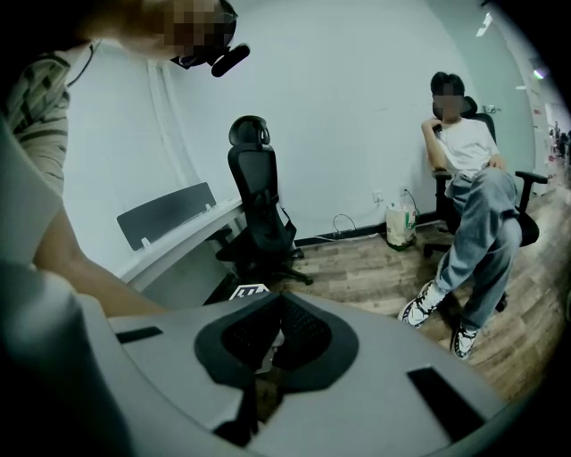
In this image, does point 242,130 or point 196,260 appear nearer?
point 242,130

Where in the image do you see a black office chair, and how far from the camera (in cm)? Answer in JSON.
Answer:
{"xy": [260, 206], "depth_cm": 79.1}

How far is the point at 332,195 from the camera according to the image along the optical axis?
3.765 feet

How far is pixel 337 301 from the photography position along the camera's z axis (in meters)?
0.762

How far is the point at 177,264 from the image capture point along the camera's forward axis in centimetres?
87.9

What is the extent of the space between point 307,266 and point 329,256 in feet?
0.724

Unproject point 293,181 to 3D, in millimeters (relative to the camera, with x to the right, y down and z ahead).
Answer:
(100, -402, 1168)

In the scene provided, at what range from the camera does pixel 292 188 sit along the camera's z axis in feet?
3.940

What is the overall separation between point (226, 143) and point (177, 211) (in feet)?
2.455

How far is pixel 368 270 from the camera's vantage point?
0.869 metres

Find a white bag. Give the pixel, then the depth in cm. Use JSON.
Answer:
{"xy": [400, 222], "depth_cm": 81.3}

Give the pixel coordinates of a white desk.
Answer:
[170,233]

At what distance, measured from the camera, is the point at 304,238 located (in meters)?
1.425

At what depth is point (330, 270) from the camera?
40.04 inches

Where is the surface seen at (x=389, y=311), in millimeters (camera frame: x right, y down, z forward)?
(587, 469, 556)

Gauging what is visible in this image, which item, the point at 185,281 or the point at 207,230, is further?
the point at 185,281

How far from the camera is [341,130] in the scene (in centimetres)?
88.9

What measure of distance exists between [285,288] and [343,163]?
3.676ft

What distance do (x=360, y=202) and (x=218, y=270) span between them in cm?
149.1

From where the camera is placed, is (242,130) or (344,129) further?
(344,129)
